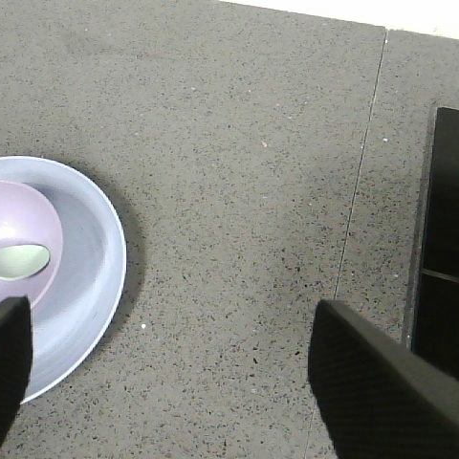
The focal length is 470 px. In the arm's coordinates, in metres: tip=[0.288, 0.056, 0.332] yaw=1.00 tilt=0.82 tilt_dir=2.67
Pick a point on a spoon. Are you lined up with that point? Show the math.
Spoon: at (15, 262)
Where the gripper would land if lowered straight down: (202, 405)
Error right in the picture: about -0.158 m
Error up in the picture: about 0.111 m
Picture right, in the arm's axes = (cos(yaw), sin(yaw)) = (cos(1.00), sin(1.00)) = (0.540, 0.841)
Picture up, in the arm's axes = (-sin(yaw), cos(yaw)) = (-0.841, 0.540)
Move = error right * picture right + error up * picture up = -0.158 * (0.540, 0.841) + 0.111 * (-0.841, 0.540) = (-0.179, -0.073) m
New position = tip + move = (0.288, 0.056) + (-0.179, -0.073) = (0.109, -0.017) m
Length of the move = sqrt((-0.179)^2 + (-0.073)^2) = 0.193 m
Lined up (within 0.02 m)? 0.193 >= 0.02, so no
